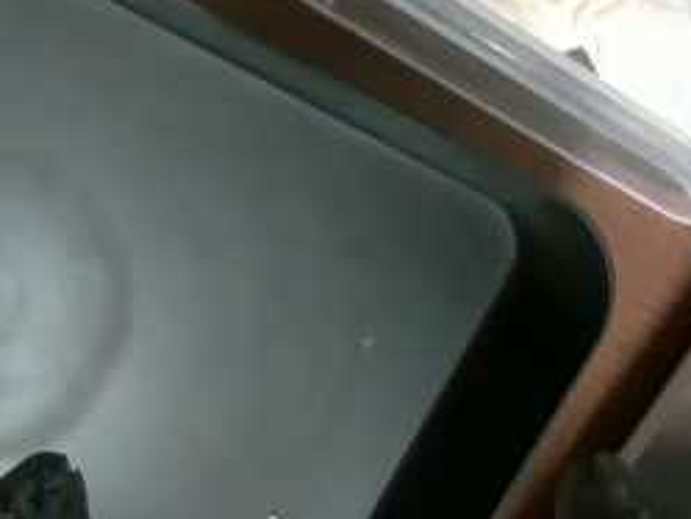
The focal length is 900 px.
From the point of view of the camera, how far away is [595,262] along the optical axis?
207 millimetres

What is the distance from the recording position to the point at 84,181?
0.224 m

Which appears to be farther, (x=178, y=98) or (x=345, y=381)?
(x=345, y=381)

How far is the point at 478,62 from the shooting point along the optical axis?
8.89 inches

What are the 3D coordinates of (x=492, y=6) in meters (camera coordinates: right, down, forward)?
(0.028, -0.048, 0.170)

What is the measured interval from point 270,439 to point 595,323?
3.64 inches

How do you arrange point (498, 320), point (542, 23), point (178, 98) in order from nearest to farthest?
point (542, 23), point (178, 98), point (498, 320)

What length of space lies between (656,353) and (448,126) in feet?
0.286

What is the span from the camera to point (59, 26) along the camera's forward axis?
0.214m

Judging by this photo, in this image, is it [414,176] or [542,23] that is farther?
[414,176]

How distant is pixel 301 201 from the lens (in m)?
0.232

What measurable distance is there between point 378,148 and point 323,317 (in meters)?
0.047

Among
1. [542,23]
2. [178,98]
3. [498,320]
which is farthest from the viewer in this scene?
[498,320]

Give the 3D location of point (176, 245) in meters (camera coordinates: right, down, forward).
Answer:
(-0.044, -0.004, 0.231)

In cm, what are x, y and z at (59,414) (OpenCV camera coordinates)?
(-7.6, 4.1, 24.0)

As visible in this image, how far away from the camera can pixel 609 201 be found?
0.787 ft

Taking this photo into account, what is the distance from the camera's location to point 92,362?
23.7cm

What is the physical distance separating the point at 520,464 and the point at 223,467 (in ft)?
0.263

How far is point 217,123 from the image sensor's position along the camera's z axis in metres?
0.224

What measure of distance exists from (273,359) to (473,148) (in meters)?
0.077

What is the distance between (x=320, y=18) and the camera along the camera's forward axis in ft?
0.714

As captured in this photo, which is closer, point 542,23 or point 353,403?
point 542,23

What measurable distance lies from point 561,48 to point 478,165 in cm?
5.9
